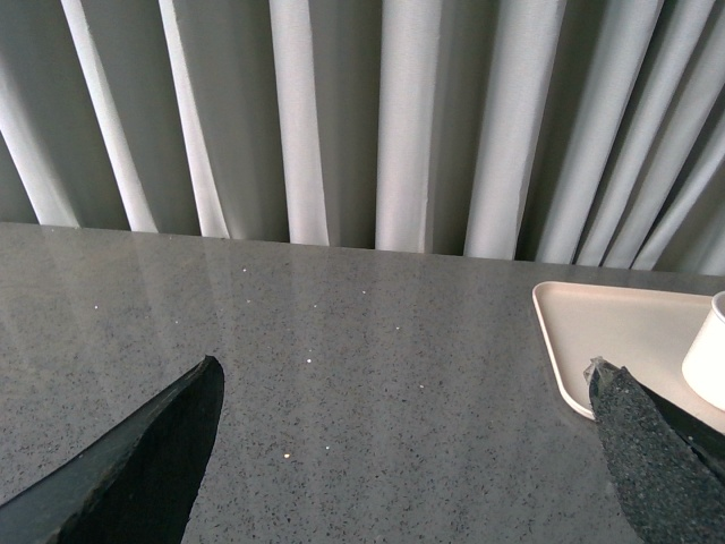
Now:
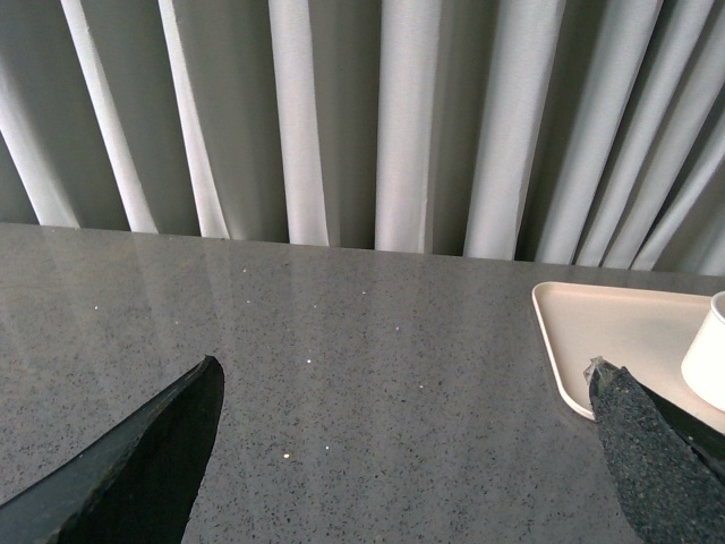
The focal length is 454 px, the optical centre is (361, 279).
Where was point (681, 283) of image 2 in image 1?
[681, 283]
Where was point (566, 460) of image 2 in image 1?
[567, 460]
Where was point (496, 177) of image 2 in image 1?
[497, 177]
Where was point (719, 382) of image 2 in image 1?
[720, 382]
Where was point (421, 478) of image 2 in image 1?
[422, 478]
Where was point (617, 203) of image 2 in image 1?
[618, 203]
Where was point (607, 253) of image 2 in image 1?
[608, 253]
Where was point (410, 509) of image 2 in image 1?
[411, 509]
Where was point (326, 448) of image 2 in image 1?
[327, 448]
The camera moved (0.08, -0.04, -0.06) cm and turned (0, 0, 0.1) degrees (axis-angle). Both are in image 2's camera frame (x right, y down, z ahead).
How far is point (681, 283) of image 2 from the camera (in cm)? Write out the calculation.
Same point in image 1: (681, 283)
Lens distortion: small
Without the rotation = (681, 283) rotated by (0, 0, -0.1) degrees = (681, 282)
Disparity in y = 282 - 283 = -1 px, too small to triangulate
Depth ≈ 60.1 cm
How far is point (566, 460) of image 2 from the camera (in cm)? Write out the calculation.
Same point in image 1: (567, 460)
Lens distortion: small
Without the rotation = (567, 460) rotated by (0, 0, -0.1) degrees = (567, 460)
Disparity in x = 567 - 566 = 1 px, too small to triangulate
Depth ≈ 36.2 cm
